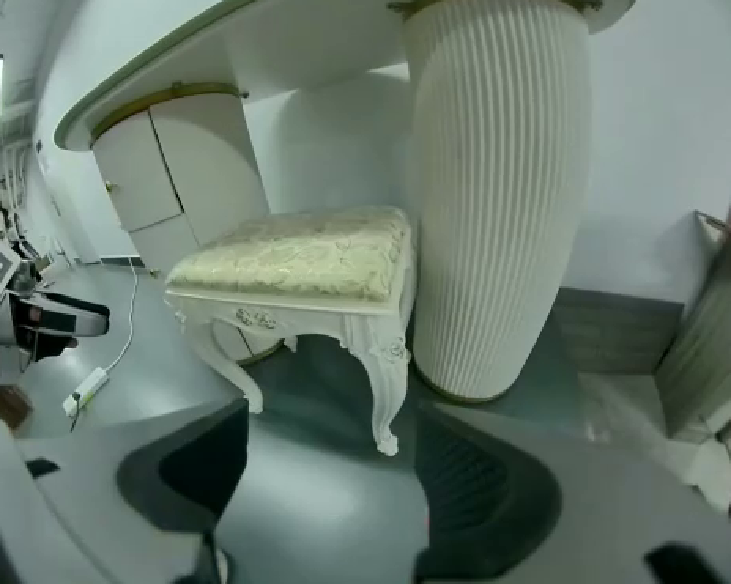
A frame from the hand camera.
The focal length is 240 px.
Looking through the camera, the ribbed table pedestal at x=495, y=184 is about 0.29 m away.
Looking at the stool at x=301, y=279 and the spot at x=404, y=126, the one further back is the spot at x=404, y=126.
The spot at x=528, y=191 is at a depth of 0.28 m.
